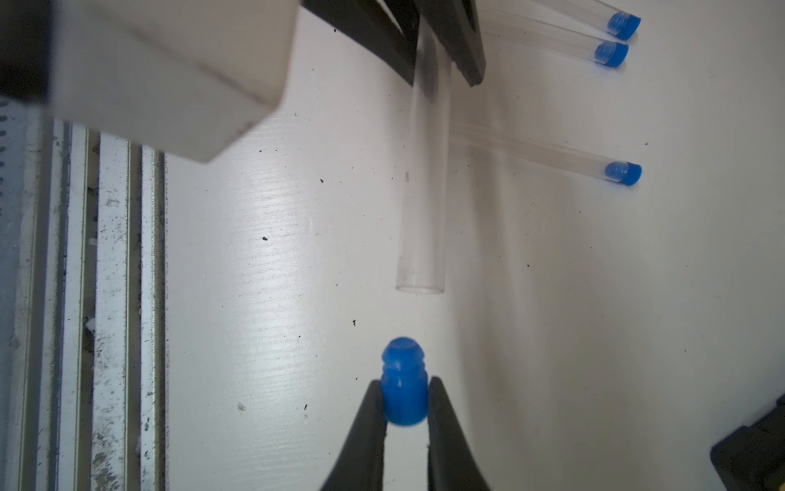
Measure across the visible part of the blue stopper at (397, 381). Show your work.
Actual size ≈ 1.6 cm
Endpoints: (380, 381), (428, 381)
Size in the image = 428 - 380 = 48 px
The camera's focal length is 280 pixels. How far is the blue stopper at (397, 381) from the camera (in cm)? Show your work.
Distance from the camera = focal length · actual size / size in the image = 280 · 1.6 / 48 = 9.3 cm
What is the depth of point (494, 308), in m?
0.210
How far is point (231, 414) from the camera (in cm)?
19.0
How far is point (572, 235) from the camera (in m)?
0.222
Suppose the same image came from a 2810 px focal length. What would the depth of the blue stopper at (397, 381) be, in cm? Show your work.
Distance from the camera = focal length · actual size / size in the image = 2810 · 1.6 / 48 = 93.7 cm
